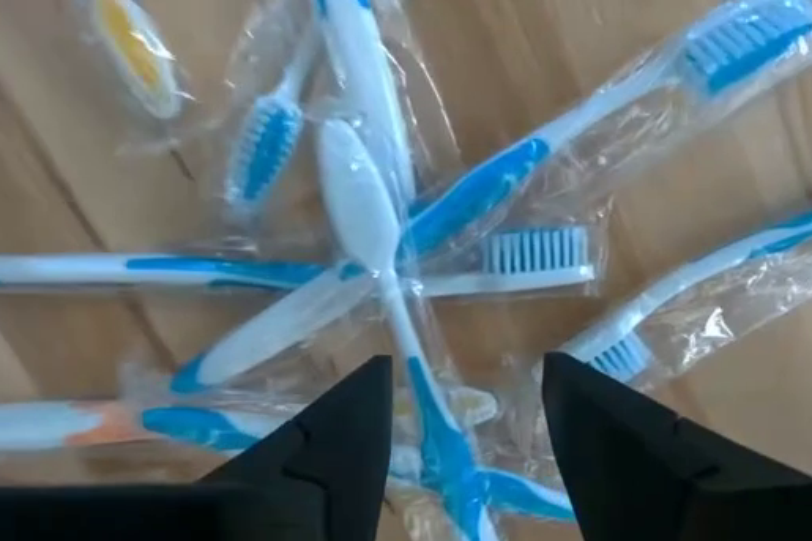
[request] what sideways move puts the gripper in line with the blue-and-white toothbrush located at (265, 144) (centimeters)? Leave out the unit. Positive means left.
[reply] 5.4
[request] Determine the axial distance between the fingertips and the blue-and-white toothbrush located at (265, 144). [centimeters] Leave out the unit.
[reply] 4.3
[request] in the cam frame, jaws up or down toward the blue-and-white toothbrush located at (265, 144)
[reply] up
